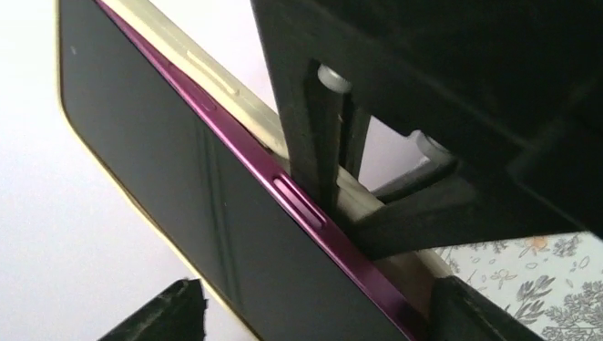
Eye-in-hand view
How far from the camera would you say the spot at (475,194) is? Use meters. I'd say 0.065 meters.
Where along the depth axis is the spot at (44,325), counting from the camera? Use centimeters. The depth is 42.4 centimeters.
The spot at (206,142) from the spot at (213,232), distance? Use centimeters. approx 3.3 centimeters
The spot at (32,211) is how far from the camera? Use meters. Around 0.383 meters.
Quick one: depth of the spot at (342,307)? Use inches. Looks like 4.0 inches.
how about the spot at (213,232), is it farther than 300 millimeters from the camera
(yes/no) No.
